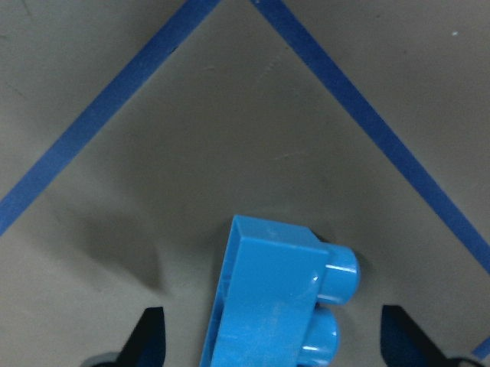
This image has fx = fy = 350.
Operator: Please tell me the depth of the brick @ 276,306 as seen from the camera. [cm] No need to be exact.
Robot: ~14 cm
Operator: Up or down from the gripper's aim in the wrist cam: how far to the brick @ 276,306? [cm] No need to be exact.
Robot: up 1 cm
